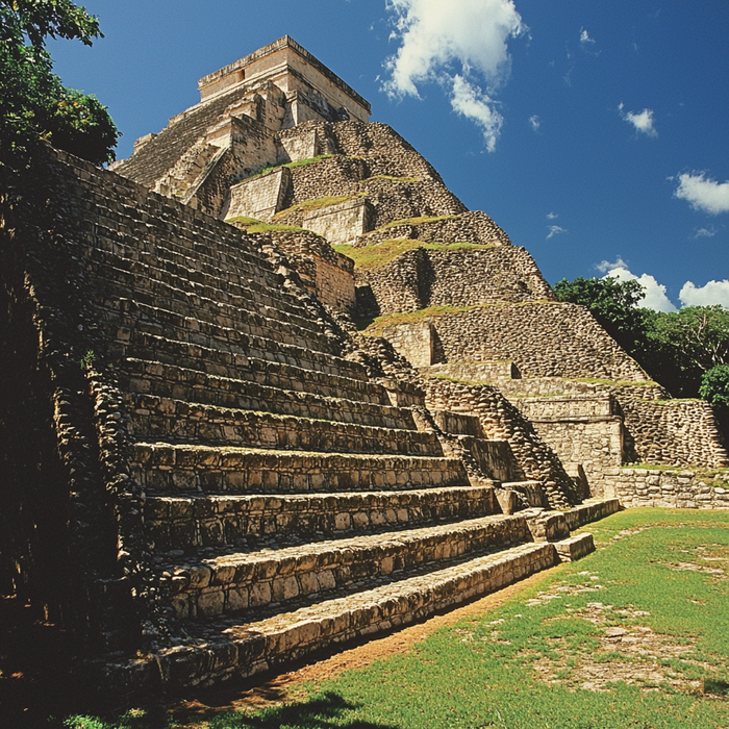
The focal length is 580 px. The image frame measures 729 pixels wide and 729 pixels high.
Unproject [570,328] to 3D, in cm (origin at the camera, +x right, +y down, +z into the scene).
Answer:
(677, -118, 1920)

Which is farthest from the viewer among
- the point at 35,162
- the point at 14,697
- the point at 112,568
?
the point at 35,162

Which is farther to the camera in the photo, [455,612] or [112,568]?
[455,612]

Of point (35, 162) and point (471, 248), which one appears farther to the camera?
point (471, 248)

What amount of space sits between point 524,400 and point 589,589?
1144 centimetres

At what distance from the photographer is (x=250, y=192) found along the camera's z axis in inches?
1163

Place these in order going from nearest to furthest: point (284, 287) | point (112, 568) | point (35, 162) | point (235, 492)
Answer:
point (112, 568)
point (235, 492)
point (35, 162)
point (284, 287)

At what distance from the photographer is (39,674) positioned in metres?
3.56

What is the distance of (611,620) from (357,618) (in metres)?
2.50

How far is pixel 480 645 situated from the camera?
4.82 metres

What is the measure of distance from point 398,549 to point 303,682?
245cm

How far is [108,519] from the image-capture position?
14.3 feet

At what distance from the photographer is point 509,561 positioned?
7.32m

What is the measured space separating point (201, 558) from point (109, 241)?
5.89m

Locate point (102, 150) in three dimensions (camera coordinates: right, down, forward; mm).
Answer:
(-6628, -5416, 14773)

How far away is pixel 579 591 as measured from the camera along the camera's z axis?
6.73 m

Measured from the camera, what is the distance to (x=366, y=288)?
22234 mm

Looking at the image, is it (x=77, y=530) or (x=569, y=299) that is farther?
(x=569, y=299)

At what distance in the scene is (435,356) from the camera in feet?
64.8

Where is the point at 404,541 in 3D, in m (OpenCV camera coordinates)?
(0.44, 1.93, 6.40)

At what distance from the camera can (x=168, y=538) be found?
4723mm

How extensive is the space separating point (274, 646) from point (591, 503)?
1091 centimetres

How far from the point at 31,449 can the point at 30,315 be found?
5.12ft
